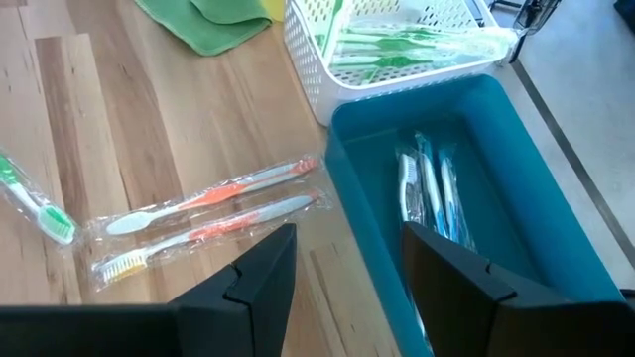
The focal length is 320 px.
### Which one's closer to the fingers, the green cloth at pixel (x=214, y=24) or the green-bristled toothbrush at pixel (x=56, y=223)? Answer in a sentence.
Out of the green cloth and the green-bristled toothbrush at pixel (x=56, y=223), the TCP is closer to the green-bristled toothbrush.

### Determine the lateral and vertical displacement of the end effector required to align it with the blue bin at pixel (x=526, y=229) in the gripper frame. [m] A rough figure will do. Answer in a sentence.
In the tool frame, pointing the fingers straight at the blue bin at pixel (x=526, y=229) calls for a shift of 0.20 metres to the right and 0.11 metres down.

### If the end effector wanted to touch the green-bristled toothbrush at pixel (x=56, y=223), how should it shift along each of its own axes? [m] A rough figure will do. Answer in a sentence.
In the tool frame, the offset from the fingertips to the green-bristled toothbrush at pixel (x=56, y=223) is 0.21 metres to the left, 0.06 metres down and 0.11 metres forward.

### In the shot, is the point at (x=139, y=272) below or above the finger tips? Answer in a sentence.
In the shot, the point at (x=139, y=272) is below the finger tips.

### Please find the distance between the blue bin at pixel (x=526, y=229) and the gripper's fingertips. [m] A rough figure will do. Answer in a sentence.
The gap from the gripper tips to the blue bin is around 0.30 metres.

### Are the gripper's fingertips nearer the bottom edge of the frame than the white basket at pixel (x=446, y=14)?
Yes.

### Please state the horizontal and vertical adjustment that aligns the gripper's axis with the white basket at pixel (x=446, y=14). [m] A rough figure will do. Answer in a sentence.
The gripper is lined up with the white basket once it moves 0.13 metres to the right and 0.10 metres up.

